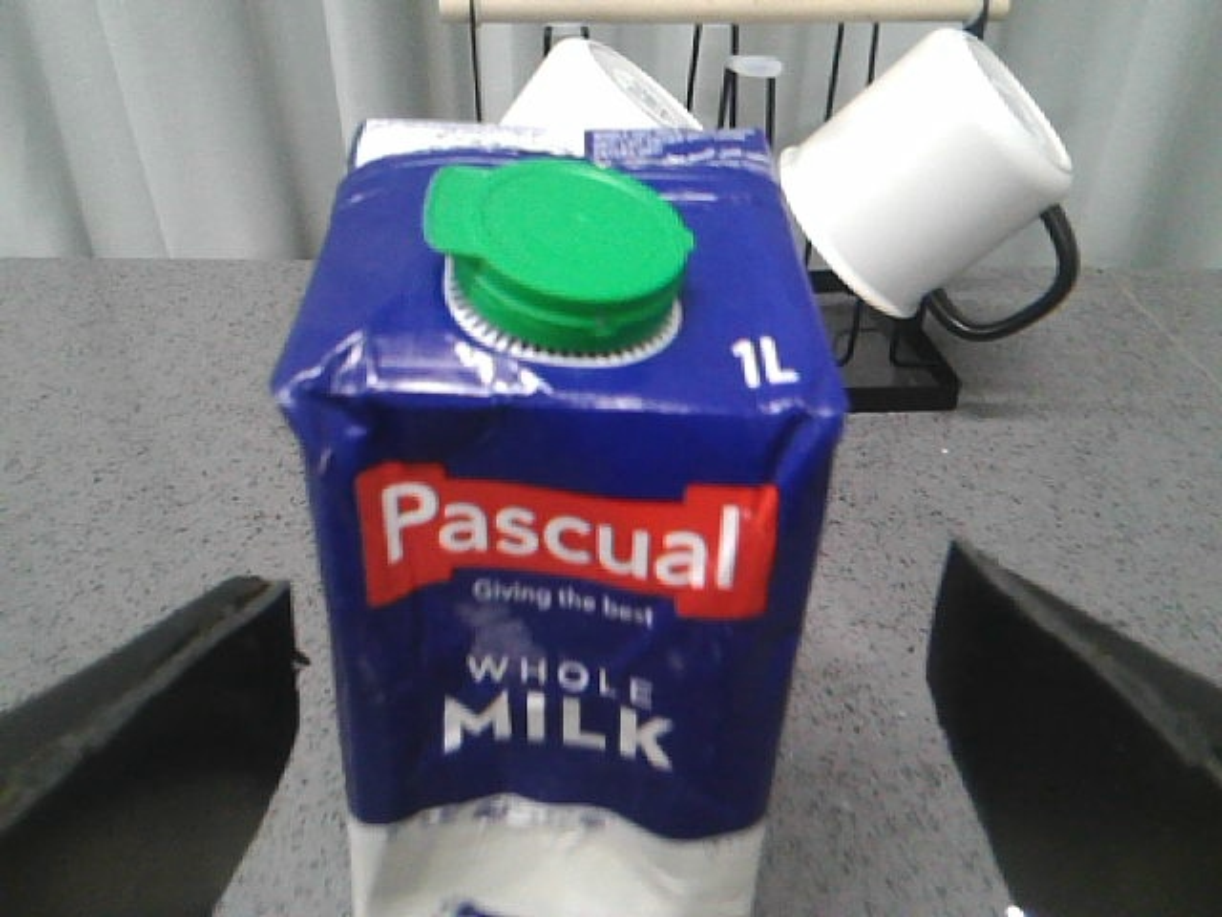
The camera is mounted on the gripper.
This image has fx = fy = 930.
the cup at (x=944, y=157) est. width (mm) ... 105
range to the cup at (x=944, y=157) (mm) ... 360
